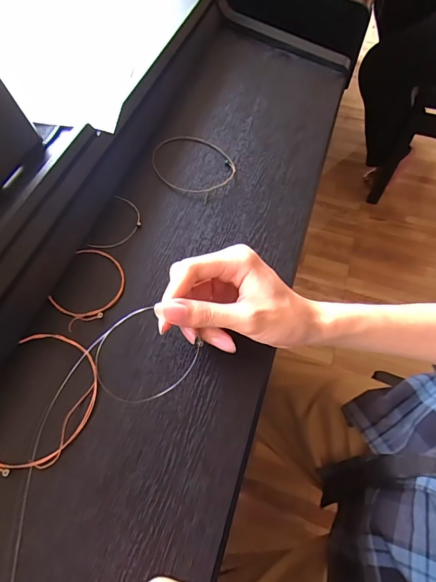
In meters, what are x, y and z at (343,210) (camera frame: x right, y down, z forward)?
(0.443, -0.285, 1.328)

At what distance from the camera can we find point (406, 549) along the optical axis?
36.6cm

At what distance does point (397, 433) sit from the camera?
45.0cm

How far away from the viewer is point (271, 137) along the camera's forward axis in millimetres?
450

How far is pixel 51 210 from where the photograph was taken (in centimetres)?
32.2

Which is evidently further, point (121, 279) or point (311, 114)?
point (311, 114)

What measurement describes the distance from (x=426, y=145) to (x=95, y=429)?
1.581 meters

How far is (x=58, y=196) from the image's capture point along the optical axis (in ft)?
1.071

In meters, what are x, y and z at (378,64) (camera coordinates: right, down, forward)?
(0.431, -0.607, 0.981)

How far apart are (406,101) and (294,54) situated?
65.9 centimetres

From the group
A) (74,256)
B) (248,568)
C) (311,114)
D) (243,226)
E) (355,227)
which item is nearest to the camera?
(74,256)

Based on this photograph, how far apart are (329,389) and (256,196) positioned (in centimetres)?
29.0

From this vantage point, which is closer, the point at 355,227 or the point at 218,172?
the point at 218,172

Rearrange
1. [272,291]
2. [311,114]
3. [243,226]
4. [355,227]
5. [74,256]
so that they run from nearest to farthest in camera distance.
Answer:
[272,291], [74,256], [243,226], [311,114], [355,227]

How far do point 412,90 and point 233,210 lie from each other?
902 mm

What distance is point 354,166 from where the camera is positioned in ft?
4.622

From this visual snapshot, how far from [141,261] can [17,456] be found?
0.576 feet

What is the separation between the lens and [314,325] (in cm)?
29.6

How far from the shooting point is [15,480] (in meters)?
0.264

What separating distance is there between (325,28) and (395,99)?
0.550m

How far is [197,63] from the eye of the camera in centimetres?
45.7

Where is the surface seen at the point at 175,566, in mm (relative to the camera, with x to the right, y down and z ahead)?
(-28, 177, 260)

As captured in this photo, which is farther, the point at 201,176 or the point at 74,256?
the point at 201,176
